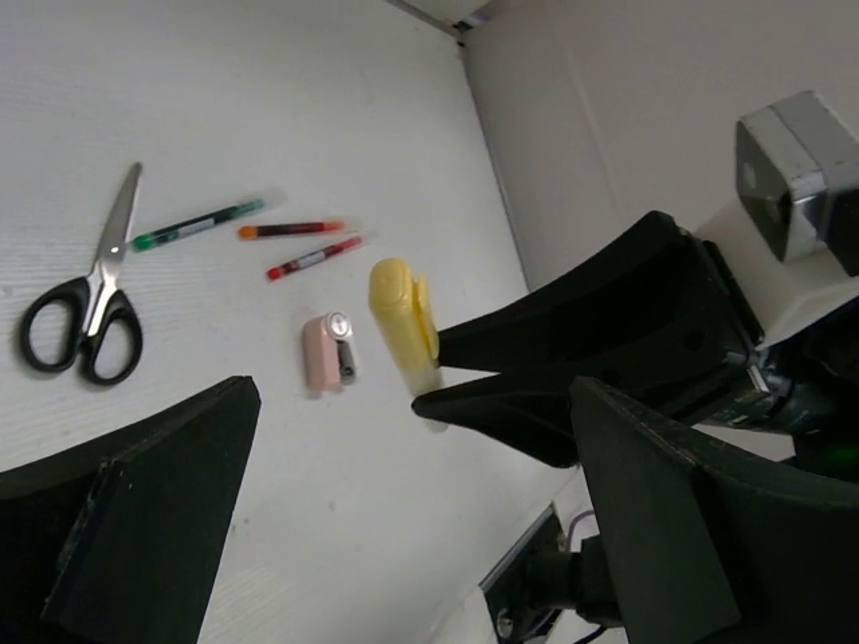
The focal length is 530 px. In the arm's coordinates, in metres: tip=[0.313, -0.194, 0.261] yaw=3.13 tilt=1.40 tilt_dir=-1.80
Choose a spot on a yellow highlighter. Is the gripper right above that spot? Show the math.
Yellow highlighter: at (400, 309)
Going straight down, the gripper lands at: (82, 469)
Error right in the image ~ 0.007 m
Error up in the image ~ 0.031 m
Image right, in the arm's axes = (cos(yaw), sin(yaw)) = (cos(3.13), sin(3.13)) = (-1.000, 0.012)
Image up, in the arm's axes = (-sin(yaw), cos(yaw)) = (-0.012, -1.000)
Move = error right * image right + error up * image up = 0.007 * (-1.000, 0.012) + 0.031 * (-0.012, -1.000) = (-0.007, -0.031) m
Goal = tip + move = (0.313, -0.194) + (-0.007, -0.031) = (0.306, -0.225) m
Length of the move = sqrt((-0.007)**2 + (-0.031)**2) = 0.032 m
Lined up (within 0.02 m)? 0.032 >= 0.02, so no
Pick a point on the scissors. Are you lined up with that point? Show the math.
Scissors: at (94, 298)
Going straight down, the gripper lands at: (82, 469)
Error right in the image ~ -0.019 m (measured in the arm's xy plane; from this camera angle, the point appears right of the landing spot)
Error up in the image ~ 0.100 m
Image right, in the arm's axes = (cos(yaw), sin(yaw)) = (cos(3.13), sin(3.13)) = (-1.000, 0.012)
Image up, in the arm's axes = (-sin(yaw), cos(yaw)) = (-0.012, -1.000)
Move = error right * image right + error up * image up = -0.019 * (-1.000, 0.012) + 0.100 * (-0.012, -1.000) = (0.018, -0.100) m
Goal = tip + move = (0.313, -0.194) + (0.018, -0.100) = (0.331, -0.294) m
Length of the move = sqrt(0.018**2 + (-0.100)**2) = 0.102 m
Lined up (within 0.02 m)? 0.102 >= 0.02, so no
